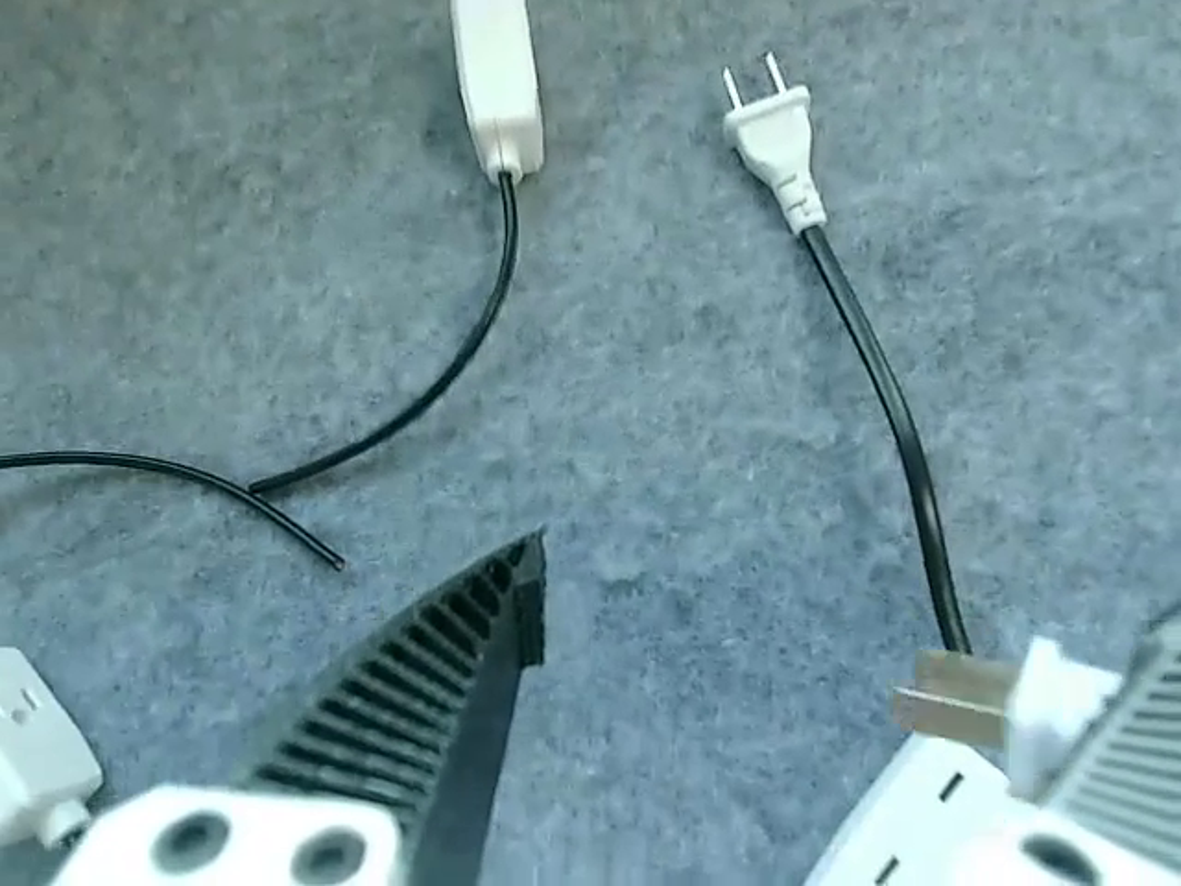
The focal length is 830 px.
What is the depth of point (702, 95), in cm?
23.0
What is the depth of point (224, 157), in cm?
26.7
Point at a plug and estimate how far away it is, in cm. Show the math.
Position in the image: (768, 130)
Opposite edges: (737, 149), (810, 139)
Size in the image = √((810 - 737)² + (149 - 139)²) = 74 px
Real size ≈ 1.9 cm
Distance = focal length × real size / size in the image = 830 × 1.9 / 74 = 21.3 cm
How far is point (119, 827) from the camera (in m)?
0.07
